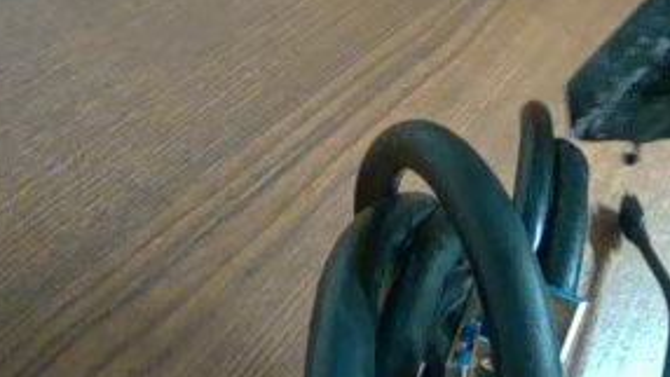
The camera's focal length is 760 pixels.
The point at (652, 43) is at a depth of 16.7 cm.
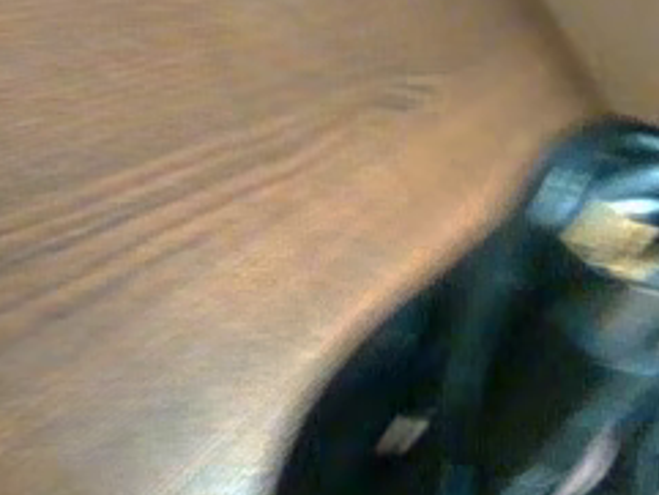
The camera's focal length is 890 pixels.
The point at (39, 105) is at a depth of 31.3 cm.
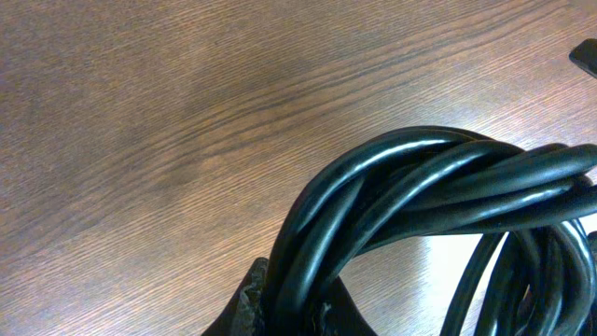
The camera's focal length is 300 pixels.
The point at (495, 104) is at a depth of 28.7 cm.
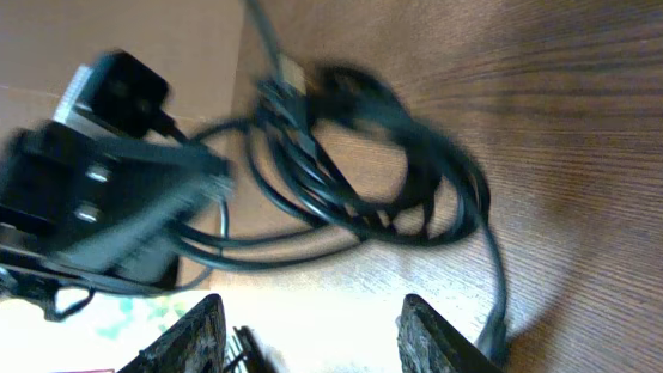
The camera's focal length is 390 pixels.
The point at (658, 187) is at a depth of 15.2 cm.
